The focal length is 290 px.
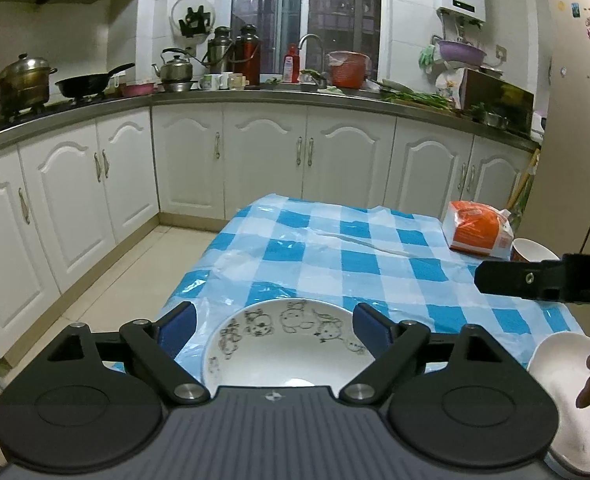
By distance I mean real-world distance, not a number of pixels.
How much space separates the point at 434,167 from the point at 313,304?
1.189m

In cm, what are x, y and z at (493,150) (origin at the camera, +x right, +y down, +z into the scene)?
(91.0, -40.4, 107.3)

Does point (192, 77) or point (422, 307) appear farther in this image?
point (192, 77)

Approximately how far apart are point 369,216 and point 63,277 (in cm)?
102.2

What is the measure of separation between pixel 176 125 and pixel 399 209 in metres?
1.092

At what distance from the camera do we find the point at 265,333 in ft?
0.630

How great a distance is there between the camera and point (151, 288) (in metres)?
1.047

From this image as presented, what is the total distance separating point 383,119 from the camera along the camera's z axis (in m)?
1.102

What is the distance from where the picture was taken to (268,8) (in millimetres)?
1390

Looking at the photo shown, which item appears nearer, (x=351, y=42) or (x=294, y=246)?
(x=294, y=246)

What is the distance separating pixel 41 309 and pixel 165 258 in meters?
0.618

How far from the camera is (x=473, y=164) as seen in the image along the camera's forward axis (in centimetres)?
112.4

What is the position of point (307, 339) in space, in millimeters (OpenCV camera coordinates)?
(9, 70, 200)

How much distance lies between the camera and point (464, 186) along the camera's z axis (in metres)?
1.179

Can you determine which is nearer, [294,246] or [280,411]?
[280,411]

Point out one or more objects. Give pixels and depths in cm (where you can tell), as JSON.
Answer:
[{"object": "table", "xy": [331, 239], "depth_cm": 43.0}, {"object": "white bowl", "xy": [558, 384]}, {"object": "orange bag", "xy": [476, 231], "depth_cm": 41.4}, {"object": "cartoon plate", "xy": [280, 345], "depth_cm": 19.5}, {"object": "red-and-white bowl", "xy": [527, 250], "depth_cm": 37.7}]

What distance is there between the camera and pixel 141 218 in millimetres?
1295

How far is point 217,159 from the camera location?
1270 millimetres
